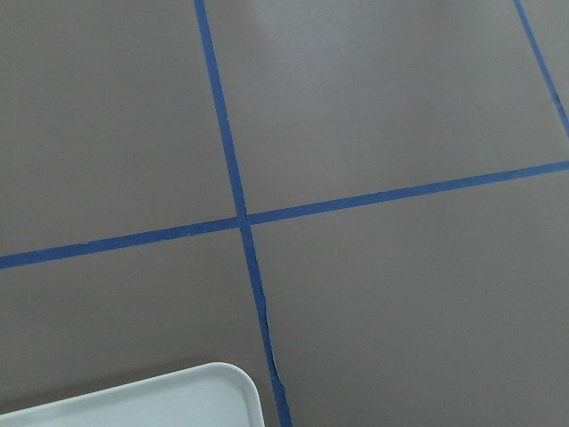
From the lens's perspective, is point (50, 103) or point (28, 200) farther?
point (50, 103)

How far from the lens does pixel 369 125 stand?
0.426 meters

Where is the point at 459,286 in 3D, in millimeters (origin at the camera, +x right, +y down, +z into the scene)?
(170, 68, 404)

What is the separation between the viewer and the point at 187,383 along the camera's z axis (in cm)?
33.0

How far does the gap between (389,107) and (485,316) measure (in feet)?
0.759

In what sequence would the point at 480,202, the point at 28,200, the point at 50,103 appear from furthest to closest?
1. the point at 480,202
2. the point at 50,103
3. the point at 28,200

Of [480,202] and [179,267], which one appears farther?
[480,202]

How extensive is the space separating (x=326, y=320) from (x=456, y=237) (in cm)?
16.0

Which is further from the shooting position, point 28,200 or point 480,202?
point 480,202

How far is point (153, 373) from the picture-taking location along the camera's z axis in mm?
328

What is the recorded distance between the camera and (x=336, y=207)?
0.397 meters

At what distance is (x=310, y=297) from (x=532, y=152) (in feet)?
1.009

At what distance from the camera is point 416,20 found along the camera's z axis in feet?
1.553

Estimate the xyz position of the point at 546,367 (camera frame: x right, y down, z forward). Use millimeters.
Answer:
(256, 149, 402)

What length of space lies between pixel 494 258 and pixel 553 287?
72 mm

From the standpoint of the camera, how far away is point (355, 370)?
1.191ft

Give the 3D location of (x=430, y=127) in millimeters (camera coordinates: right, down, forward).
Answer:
(155, -94, 441)

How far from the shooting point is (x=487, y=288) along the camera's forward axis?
41.0 cm

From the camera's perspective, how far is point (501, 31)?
0.497m

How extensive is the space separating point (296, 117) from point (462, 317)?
252 millimetres

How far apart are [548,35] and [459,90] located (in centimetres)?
16.7

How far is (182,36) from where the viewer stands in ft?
1.330

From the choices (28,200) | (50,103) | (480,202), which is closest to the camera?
(28,200)
